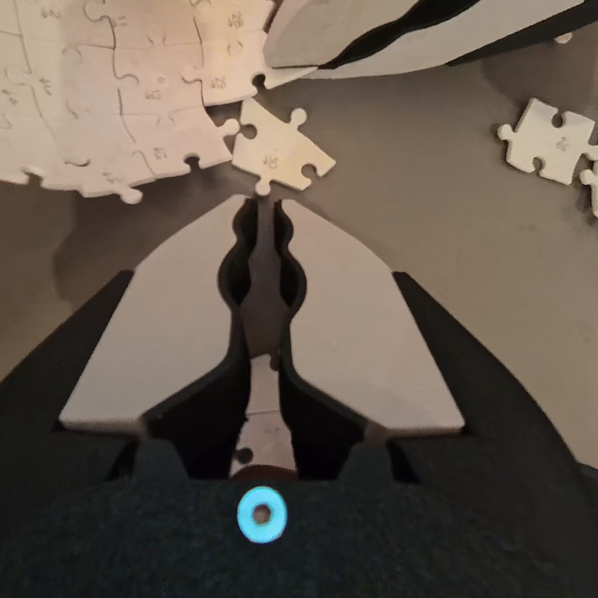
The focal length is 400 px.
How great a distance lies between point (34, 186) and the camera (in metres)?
0.13

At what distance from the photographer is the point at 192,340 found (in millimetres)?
78

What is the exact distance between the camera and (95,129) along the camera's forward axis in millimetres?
110

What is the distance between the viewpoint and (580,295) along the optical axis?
17.0cm

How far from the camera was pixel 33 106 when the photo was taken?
9.7 cm

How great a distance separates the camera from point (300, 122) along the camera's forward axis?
139mm

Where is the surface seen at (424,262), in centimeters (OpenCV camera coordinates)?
(4.6, -1.6, 15.7)

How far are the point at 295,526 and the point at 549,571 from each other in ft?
0.10

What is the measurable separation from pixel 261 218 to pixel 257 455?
8.5 cm

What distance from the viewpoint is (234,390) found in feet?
0.24

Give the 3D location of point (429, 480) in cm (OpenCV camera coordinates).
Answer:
(1.8, 2.4, 6.3)

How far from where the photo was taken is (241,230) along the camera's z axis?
0.358 ft

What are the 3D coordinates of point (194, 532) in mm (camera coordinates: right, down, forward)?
(-13, 27, 52)

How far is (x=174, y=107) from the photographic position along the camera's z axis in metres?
0.12
